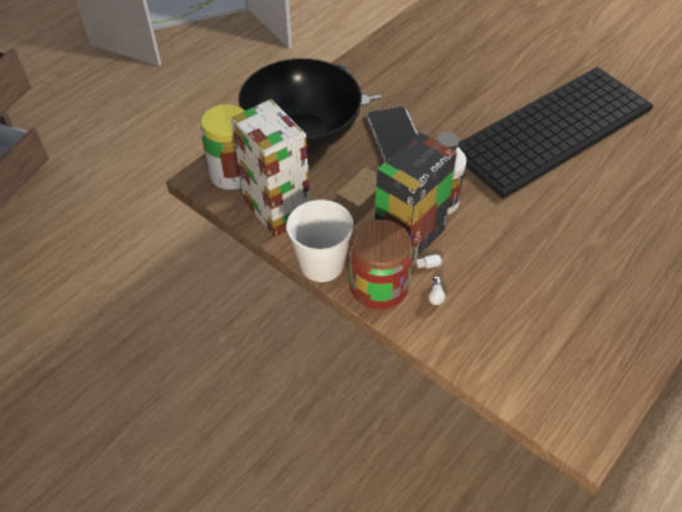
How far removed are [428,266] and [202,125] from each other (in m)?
0.386

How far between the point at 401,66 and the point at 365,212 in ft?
1.212

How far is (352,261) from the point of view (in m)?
0.971

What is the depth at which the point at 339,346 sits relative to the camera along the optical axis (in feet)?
6.283

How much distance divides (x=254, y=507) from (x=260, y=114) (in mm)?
997

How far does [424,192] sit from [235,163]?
0.310 meters

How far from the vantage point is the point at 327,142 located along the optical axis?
1.152 m

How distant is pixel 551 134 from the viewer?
1.213 metres

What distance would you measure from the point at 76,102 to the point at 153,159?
39.8 cm

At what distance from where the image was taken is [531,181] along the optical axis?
1.164 m

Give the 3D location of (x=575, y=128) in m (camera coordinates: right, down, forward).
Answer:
(0.393, -0.212, 1.223)

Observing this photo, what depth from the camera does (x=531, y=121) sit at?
1232 mm

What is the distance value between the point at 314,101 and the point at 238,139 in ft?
0.919

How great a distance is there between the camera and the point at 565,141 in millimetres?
1202

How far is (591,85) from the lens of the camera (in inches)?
50.73

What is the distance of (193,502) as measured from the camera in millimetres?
1669

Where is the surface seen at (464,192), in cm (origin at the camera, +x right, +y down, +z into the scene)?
(19.4, -10.0, 115.6)

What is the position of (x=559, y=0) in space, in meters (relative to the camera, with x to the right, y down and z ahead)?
(0.441, -0.515, 1.478)
